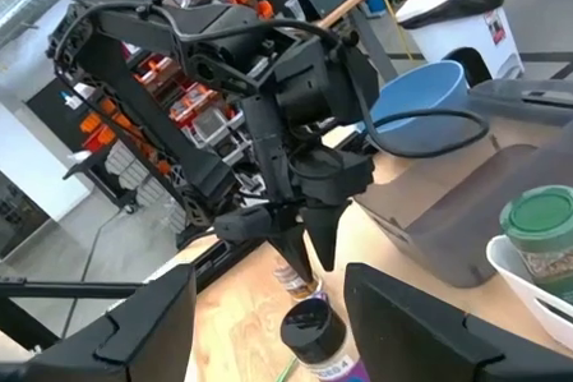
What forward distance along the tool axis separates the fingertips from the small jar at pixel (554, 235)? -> roughly 11.1 cm
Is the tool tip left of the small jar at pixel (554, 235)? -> yes
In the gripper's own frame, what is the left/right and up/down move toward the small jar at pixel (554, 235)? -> 17.0 cm right / 3.8 cm down
